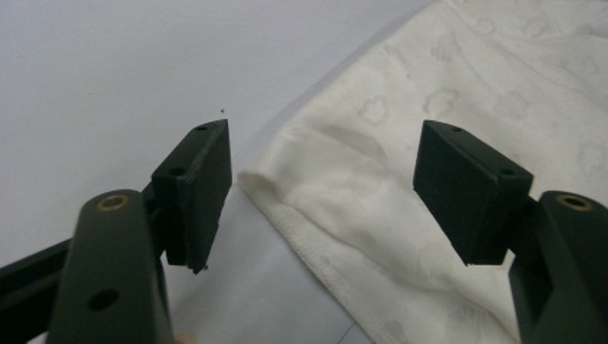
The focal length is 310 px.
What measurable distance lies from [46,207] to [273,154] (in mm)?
90

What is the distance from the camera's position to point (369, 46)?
0.176 metres

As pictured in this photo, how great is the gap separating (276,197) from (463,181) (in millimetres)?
76

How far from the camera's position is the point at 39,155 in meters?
0.123

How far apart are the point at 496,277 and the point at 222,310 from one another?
0.397 ft

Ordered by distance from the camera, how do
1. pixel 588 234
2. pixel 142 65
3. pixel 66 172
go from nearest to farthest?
pixel 588 234 < pixel 66 172 < pixel 142 65

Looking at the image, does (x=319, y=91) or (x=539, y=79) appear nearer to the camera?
(x=319, y=91)

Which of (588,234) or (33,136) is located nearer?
(588,234)

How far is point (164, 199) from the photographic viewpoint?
0.075 metres

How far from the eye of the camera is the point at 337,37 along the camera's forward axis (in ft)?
0.573

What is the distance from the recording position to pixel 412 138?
15.9 cm

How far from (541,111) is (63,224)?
0.810 feet

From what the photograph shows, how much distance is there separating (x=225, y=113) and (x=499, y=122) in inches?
5.86

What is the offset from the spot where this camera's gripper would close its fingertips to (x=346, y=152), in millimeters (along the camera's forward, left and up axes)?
(42, -16, 5)

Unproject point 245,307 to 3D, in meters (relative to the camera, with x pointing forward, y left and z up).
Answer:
(0.118, 0.022, -0.051)

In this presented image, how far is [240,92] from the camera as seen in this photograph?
0.494ft

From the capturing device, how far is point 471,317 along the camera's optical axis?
13.3 centimetres

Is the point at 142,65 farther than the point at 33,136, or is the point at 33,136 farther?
the point at 142,65

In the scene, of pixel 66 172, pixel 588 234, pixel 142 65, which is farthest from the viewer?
pixel 142 65

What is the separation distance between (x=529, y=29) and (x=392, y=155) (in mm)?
150

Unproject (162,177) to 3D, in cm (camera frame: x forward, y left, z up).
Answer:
(7.3, 3.3, -0.1)

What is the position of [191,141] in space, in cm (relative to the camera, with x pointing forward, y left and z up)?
(9.0, 3.3, 0.9)

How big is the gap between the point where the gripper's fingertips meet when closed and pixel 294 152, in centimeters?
3.8

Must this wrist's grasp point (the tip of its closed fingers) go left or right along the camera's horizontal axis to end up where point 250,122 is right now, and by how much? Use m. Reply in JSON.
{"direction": "left", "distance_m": 0.030}

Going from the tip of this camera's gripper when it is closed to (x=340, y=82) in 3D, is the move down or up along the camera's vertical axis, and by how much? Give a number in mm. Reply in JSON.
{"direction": "up", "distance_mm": 40}

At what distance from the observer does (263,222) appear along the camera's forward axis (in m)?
0.130

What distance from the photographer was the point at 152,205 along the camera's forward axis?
0.076 meters
